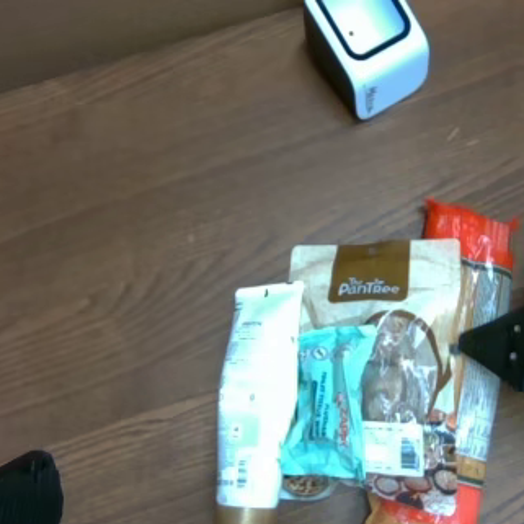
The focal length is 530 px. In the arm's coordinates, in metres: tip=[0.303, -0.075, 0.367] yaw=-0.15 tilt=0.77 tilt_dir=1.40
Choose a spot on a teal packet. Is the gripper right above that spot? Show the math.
Teal packet: pixel (324, 451)
Where the gripper would land: (321, 468)
Offset right in the image ≈ 0.001 m
Offset up in the image ≈ 0.013 m
Image right, in the arm's axes = (cos(yaw), sin(yaw)) = (cos(-0.15), sin(-0.15)) = (0.989, -0.149)
Image up, in the arm's axes = (-sin(yaw), cos(yaw)) = (0.149, 0.989)
Move = offset right × image right + offset up × image up = 0.001 × (0.989, -0.149) + 0.013 × (0.149, 0.989) = (0.003, 0.013) m
Target = tip + move = (0.303, -0.075) + (0.003, 0.013) = (0.306, -0.062) m
Distance to move = √(0.003² + 0.013²) = 0.013 m
Lined up (within 0.02 m)? 0.013 < 0.02, so yes
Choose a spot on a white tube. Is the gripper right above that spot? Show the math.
White tube: pixel (258, 376)
Where the gripper would land: (321, 468)
Offset right in the image ≈ -0.055 m
Offset up in the image ≈ 0.074 m
Image right, in the arm's axes = (cos(yaw), sin(yaw)) = (cos(-0.15), sin(-0.15)) = (0.989, -0.149)
Image up, in the arm's axes = (-sin(yaw), cos(yaw)) = (0.149, 0.989)
Move = offset right × image right + offset up × image up = -0.055 × (0.989, -0.149) + 0.074 × (0.149, 0.989) = (-0.043, 0.081) m
Target = tip + move = (0.303, -0.075) + (-0.043, 0.081) = (0.260, 0.006) m
Distance to move = √((-0.043)² + 0.081²) = 0.092 m
Lined up (within 0.02 m)? 0.092 ≥ 0.02, so no
